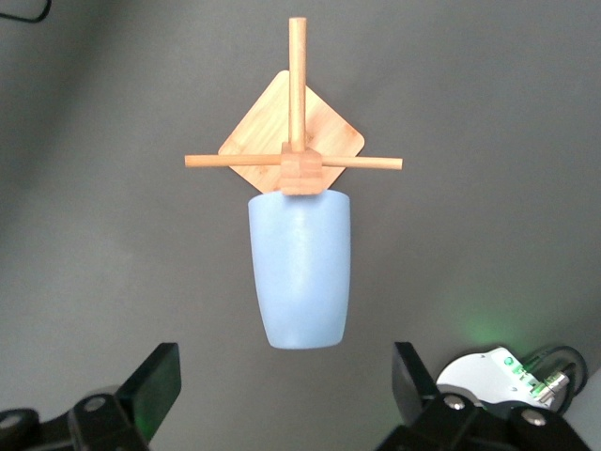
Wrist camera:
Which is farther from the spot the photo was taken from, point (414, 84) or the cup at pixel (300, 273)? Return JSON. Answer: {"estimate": "point (414, 84)"}
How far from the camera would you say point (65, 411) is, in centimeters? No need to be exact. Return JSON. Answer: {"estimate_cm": 64}
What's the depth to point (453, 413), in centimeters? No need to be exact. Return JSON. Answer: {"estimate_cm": 10}
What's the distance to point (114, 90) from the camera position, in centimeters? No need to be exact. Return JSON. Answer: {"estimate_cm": 51}
